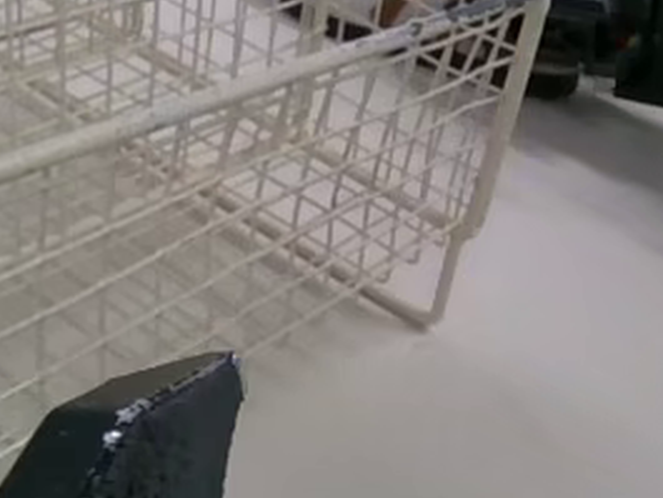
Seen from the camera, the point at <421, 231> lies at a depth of 34.0 centimeters.
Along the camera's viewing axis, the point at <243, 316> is 29.6 centimeters out.
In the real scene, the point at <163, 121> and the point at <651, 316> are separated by 22.0 centimeters, point to point.
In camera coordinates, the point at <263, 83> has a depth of 17.1 centimeters.
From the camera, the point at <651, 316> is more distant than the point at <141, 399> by 24.8 centimeters.
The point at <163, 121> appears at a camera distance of 16.0 centimeters.
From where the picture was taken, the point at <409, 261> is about 32.7 centimeters away.
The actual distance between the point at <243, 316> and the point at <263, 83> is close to 13.4 centimeters.
